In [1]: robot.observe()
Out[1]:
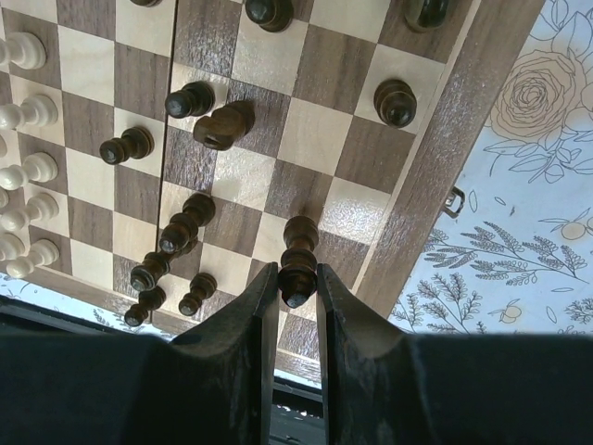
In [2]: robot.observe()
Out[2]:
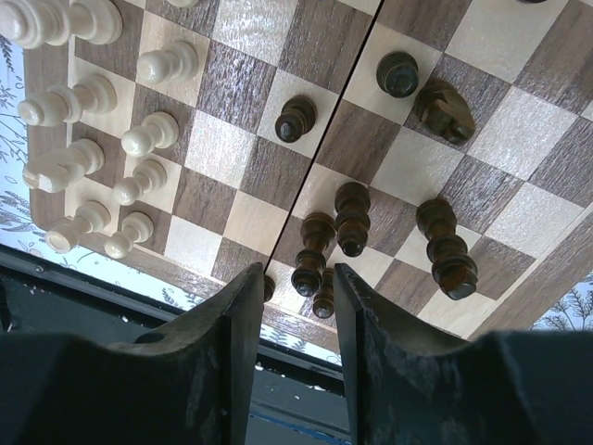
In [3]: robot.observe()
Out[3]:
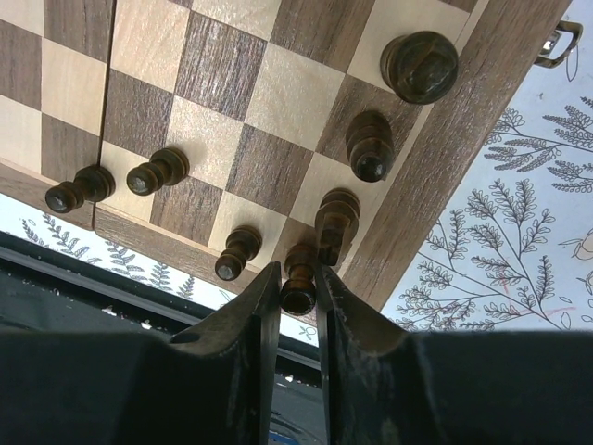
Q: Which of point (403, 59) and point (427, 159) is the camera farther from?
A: Point (427, 159).
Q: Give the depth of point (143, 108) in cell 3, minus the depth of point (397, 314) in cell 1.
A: -9.2 cm.
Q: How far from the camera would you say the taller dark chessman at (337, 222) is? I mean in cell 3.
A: Roughly 12.0 cm.
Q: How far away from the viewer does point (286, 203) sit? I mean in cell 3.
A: Roughly 15.4 cm.
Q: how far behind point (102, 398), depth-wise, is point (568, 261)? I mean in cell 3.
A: Roughly 13.6 cm.
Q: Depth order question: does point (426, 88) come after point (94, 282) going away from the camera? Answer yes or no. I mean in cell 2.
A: No.
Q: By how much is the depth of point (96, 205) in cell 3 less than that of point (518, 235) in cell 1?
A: 2.9 cm.
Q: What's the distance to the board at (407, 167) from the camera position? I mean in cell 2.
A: Roughly 16.1 cm.
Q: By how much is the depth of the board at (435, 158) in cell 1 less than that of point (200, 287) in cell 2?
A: 5.4 cm.
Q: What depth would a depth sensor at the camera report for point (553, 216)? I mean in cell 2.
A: Roughly 16.1 cm.
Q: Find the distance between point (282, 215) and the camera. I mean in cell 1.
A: Roughly 19.3 cm.
